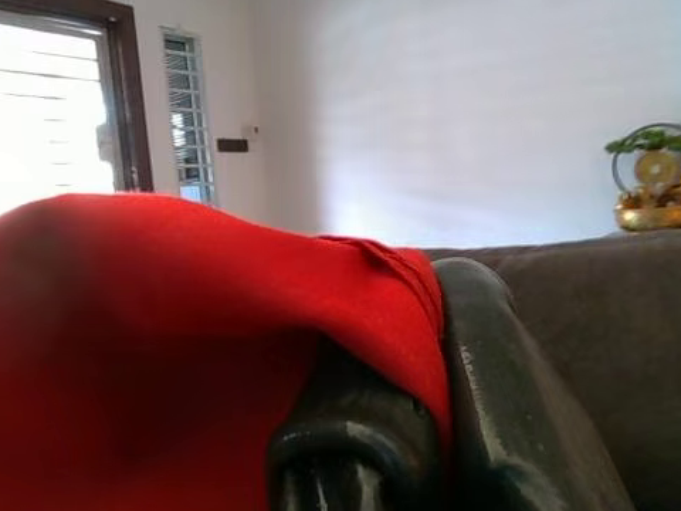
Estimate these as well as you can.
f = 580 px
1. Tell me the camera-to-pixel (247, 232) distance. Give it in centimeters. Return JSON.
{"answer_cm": 7.1}
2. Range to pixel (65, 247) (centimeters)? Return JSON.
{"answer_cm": 7.4}
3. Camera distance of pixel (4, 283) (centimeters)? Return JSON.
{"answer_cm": 8.0}
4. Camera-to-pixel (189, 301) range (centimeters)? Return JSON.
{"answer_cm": 7.0}
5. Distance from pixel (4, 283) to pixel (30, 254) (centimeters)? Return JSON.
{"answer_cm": 0.7}
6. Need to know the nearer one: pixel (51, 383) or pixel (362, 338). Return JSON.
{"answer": "pixel (362, 338)"}
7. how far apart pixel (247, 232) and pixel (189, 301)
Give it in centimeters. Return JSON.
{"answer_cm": 1.1}
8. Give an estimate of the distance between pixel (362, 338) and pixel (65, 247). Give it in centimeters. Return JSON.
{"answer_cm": 4.2}
